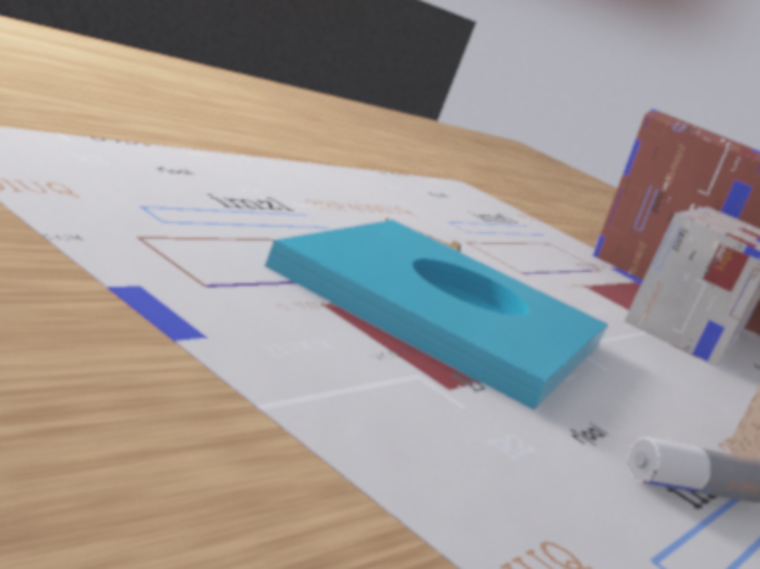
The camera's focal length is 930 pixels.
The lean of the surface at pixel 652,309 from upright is 0°.
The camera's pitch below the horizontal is 17°.
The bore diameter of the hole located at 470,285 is 2.1 inches.
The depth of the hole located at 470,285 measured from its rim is 0.4 inches.
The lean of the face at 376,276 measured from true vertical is 90°.
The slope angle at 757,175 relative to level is 71°.
